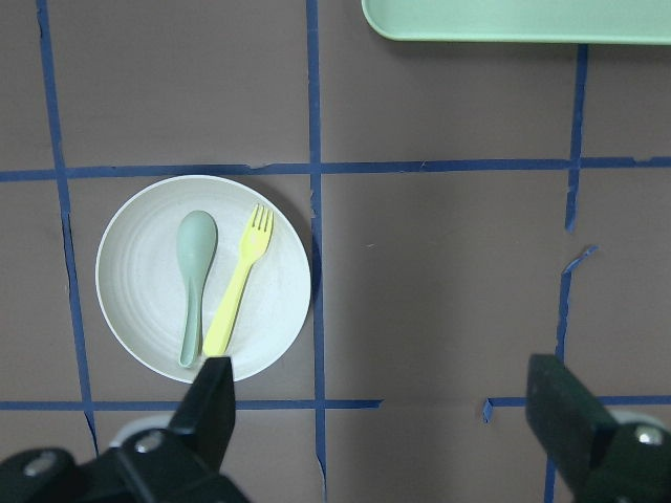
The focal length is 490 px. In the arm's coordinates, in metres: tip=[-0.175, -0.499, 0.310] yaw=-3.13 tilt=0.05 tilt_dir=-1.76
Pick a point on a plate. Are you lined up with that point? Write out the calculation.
Plate: pixel (138, 278)
Where the gripper would land: (360, 238)
Gap right in the image ~ -0.212 m
Gap up in the image ~ -0.035 m
Image right, in the arm's axes = (cos(yaw), sin(yaw)) = (cos(-3.13), sin(-3.13)) = (-1.000, -0.012)
Image up, in the arm's axes = (-sin(yaw), cos(yaw)) = (0.012, -1.000)
Move = gap right * image right + gap up * image up = -0.212 * (-1.000, -0.012) + (-0.035) * (0.012, -1.000) = (0.212, 0.038) m
Goal = tip + move = (-0.175, -0.499) + (0.212, 0.038) = (0.037, -0.461) m
Length of the move = sqrt(0.212**2 + 0.038**2) = 0.215 m
Lined up (within 0.02 m)? 0.215 >= 0.02, so no
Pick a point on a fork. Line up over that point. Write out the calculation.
Fork: pixel (257, 233)
Where the gripper would land: (360, 238)
Gap right in the image ~ -0.096 m
Gap up in the image ~ 0.008 m
Image right, in the arm's axes = (cos(yaw), sin(yaw)) = (cos(-3.13), sin(-3.13)) = (-1.000, -0.012)
Image up, in the arm's axes = (-sin(yaw), cos(yaw)) = (0.012, -1.000)
Move = gap right * image right + gap up * image up = -0.096 * (-1.000, -0.012) + 0.008 * (0.012, -1.000) = (0.096, -0.007) m
Goal = tip + move = (-0.175, -0.499) + (0.096, -0.007) = (-0.079, -0.506) m
Length of the move = sqrt(0.096**2 + (-0.007)**2) = 0.096 m
Lined up before the move (within 0.02 m)? 0.096 >= 0.02, so no
